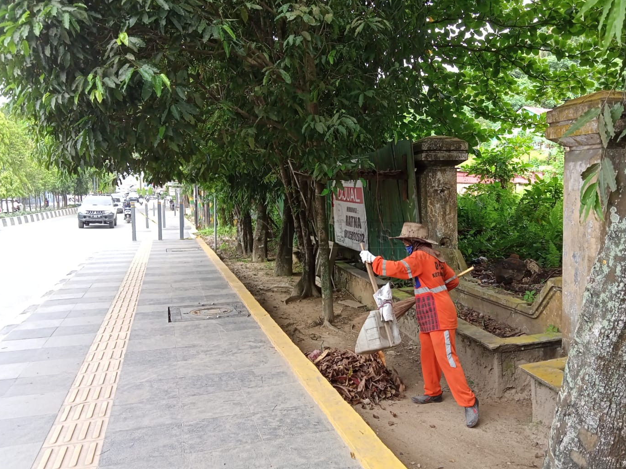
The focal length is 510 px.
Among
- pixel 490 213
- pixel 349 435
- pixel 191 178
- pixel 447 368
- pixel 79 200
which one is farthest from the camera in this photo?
pixel 79 200

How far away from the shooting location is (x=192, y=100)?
208 inches

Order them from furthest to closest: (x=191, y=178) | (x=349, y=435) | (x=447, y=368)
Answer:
(x=191, y=178), (x=447, y=368), (x=349, y=435)

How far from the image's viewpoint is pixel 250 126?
592 centimetres

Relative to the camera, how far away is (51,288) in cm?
929

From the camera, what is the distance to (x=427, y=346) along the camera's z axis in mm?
4242

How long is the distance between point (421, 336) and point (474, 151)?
4122 mm

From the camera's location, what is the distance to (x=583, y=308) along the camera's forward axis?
2214 mm

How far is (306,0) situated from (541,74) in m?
4.57

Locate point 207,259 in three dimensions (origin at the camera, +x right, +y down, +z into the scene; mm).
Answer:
(-2712, 656, 13114)

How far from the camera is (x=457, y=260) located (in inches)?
221

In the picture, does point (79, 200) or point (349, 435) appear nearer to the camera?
point (349, 435)

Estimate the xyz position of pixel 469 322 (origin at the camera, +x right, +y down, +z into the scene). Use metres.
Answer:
(1.62, 0.91, 5.16)

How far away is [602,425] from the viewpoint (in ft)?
6.75

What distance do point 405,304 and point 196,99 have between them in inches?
107

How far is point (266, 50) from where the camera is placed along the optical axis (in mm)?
6023

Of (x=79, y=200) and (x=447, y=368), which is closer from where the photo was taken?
(x=447, y=368)

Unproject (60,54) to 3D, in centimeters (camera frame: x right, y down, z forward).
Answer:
(-202, -144, 413)

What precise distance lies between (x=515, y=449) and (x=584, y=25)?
5902 mm

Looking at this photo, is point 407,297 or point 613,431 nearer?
point 613,431

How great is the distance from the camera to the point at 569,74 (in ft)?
26.2

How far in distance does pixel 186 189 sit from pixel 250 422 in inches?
690

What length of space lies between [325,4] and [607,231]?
4771 millimetres
